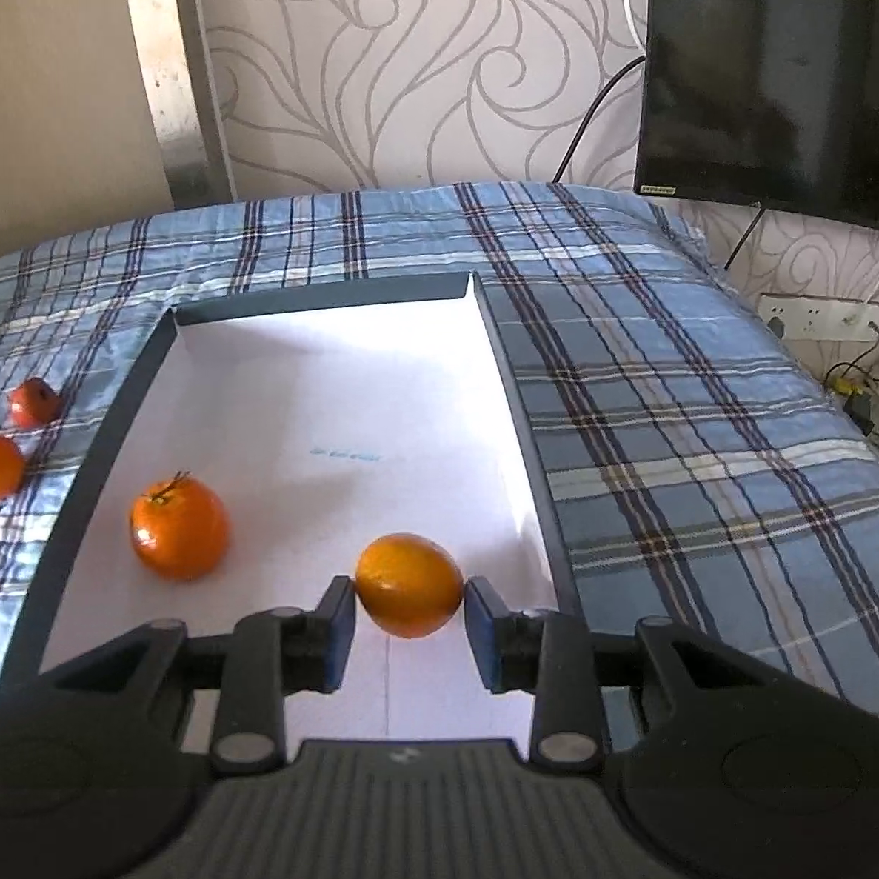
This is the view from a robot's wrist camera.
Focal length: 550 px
If the arm must approach the red fruit at 35,402 from the side without crossing over the smaller smooth orange fruit at 409,583 in the image, should it come from the right or left?
(A) left
(B) right
Answer:
A
To keep the red fruit at 35,402 from colliding with the smaller smooth orange fruit at 409,583, which sideways direction in the image should it not be moved, left or right?
(A) left
(B) right
Answer:
B
With two side-by-side cameras at this spot, which would have the bigger pixel offset between views: the red fruit at 35,402 or the smaller smooth orange fruit at 409,583?
(A) the red fruit
(B) the smaller smooth orange fruit
Answer:
B
If depth keying removed only the more distant of the smaller smooth orange fruit at 409,583 and the red fruit at 35,402, would the red fruit at 35,402 stay in the picture?
(A) no
(B) yes
Answer:
A
